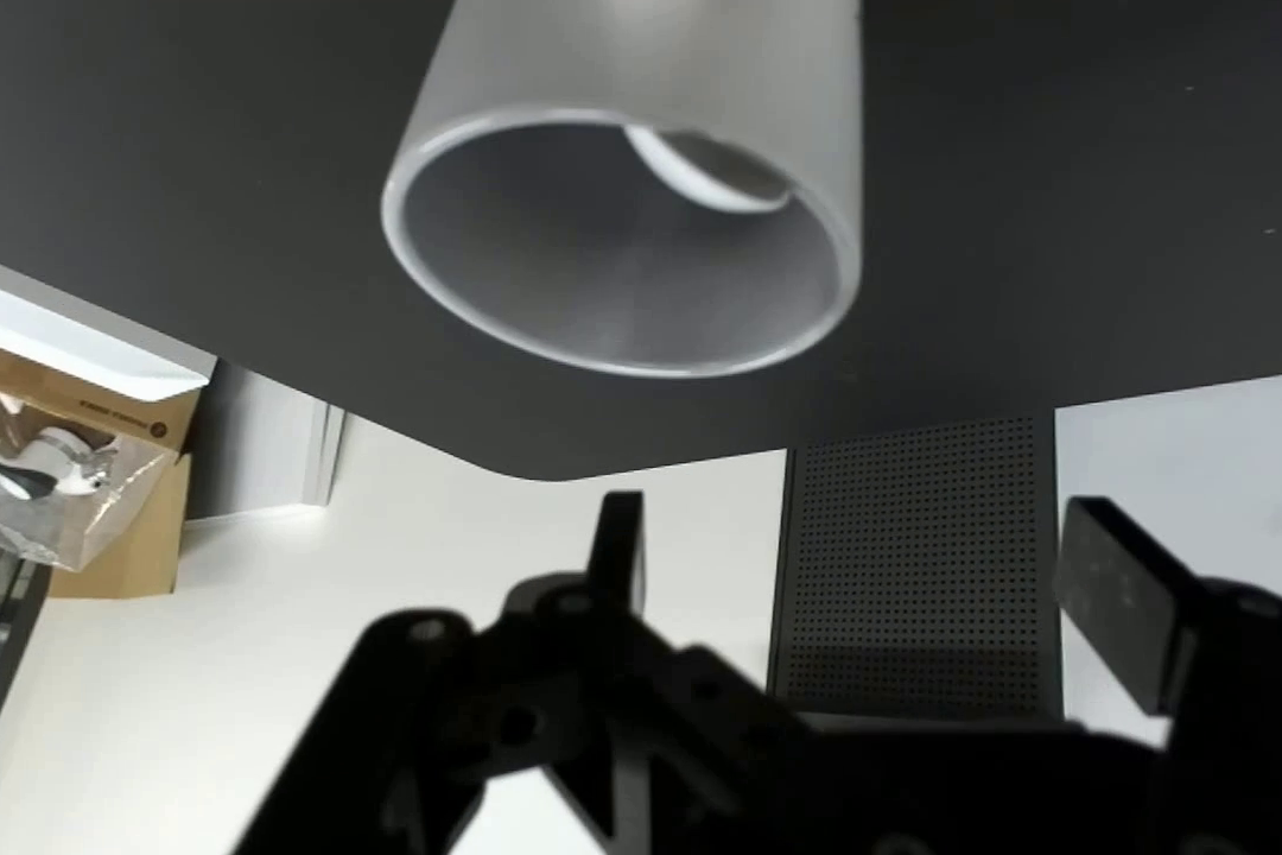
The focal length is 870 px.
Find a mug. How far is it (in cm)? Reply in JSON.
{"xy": [620, 206], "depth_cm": 20.2}
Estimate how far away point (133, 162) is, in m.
0.365
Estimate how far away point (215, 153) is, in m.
0.352
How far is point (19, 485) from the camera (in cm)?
194.2
